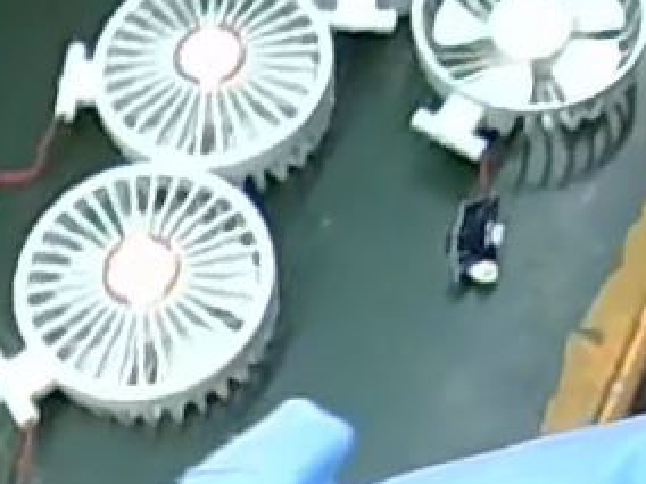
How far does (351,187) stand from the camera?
0.550m

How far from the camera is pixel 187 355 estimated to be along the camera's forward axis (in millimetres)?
489

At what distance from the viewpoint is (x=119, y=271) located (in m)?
0.500

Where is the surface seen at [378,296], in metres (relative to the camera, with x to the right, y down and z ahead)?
(0.020, 0.020, 0.528)

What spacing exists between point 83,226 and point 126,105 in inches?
1.98

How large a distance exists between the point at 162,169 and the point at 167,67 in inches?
1.67

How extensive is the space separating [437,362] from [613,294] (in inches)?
2.65

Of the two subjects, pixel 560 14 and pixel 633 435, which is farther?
pixel 560 14

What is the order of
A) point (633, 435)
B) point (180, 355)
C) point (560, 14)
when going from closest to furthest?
point (633, 435) < point (180, 355) < point (560, 14)

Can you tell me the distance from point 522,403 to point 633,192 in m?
0.092

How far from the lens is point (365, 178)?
21.73 inches

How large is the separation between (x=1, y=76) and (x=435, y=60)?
17.6cm

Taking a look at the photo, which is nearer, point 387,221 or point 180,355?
point 180,355

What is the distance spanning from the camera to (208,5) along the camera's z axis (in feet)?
1.786

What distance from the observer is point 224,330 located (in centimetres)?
48.9

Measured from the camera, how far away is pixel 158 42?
53.8 cm

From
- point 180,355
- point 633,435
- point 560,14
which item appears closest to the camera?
point 633,435

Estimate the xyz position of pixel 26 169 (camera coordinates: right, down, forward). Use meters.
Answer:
(-0.115, -0.028, 0.569)

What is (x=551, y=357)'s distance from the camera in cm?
50.9

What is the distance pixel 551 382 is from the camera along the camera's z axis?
1.655 ft

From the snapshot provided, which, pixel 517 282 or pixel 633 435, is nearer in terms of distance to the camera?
pixel 633 435

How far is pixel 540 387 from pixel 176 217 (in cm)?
13.9

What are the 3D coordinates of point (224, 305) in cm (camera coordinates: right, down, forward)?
(-3.3, 2.1, 49.1)
